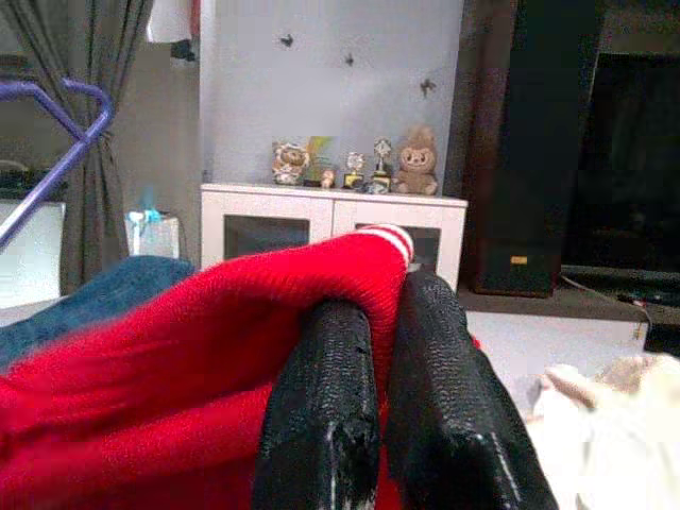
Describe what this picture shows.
A black gripper holds red fabric in a living room, with a white cabinet topped with trophies and toys behind it, a purple hanger on the left and a tall dark speaker-like box on the right.
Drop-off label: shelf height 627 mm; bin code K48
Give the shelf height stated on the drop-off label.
627 mm
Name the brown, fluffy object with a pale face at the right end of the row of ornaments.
It is a plush toy with a fuzzy brown body and a pale face.
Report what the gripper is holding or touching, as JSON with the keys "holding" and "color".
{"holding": "knitted fabric with white stripes at the edge", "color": "red"}
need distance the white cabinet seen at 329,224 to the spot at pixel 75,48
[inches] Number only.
39.3
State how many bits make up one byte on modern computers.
Eight bits
